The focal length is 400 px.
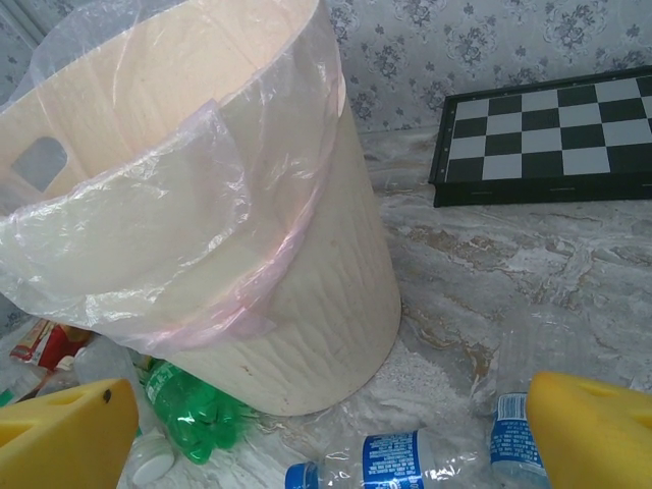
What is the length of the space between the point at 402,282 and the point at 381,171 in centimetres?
20.2

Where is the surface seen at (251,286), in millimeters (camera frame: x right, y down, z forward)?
(-41, 22, 213)

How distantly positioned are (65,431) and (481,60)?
1.952ft

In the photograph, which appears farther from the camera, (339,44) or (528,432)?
(339,44)

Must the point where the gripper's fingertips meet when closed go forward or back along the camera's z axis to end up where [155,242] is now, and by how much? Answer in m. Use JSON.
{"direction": "forward", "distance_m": 0.076}

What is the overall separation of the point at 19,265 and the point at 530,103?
0.539 m

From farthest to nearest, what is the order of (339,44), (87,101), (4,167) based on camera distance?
1. (339,44)
2. (87,101)
3. (4,167)

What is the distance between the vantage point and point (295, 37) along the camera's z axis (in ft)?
0.596

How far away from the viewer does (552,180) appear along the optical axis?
0.413m

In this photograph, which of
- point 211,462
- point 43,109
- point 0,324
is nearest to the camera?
point 43,109

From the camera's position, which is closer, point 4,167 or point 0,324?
point 4,167

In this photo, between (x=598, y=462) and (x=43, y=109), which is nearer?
(x=598, y=462)

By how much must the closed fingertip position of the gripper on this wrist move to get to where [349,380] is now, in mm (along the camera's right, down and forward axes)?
(19, 85, 260)

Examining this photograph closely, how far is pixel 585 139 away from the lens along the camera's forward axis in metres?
0.426

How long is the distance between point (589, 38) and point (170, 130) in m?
0.494

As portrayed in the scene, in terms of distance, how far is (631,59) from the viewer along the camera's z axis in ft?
1.563

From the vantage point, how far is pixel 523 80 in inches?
20.99

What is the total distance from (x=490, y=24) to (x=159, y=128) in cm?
41.6

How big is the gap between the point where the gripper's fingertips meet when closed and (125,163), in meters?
0.120

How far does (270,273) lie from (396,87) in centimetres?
47.8

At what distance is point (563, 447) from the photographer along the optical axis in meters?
0.081

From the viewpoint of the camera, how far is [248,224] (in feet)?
0.582

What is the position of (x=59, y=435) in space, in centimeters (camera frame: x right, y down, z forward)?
(-4.7, 3.3, 6.9)

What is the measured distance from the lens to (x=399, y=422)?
345 mm

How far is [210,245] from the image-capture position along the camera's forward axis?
17.8cm

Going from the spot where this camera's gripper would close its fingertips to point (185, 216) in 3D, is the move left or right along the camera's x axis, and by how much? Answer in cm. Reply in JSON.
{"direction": "left", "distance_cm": 6.0}

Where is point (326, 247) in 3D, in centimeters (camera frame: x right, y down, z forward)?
(-0.1, 0.1, 24.4)
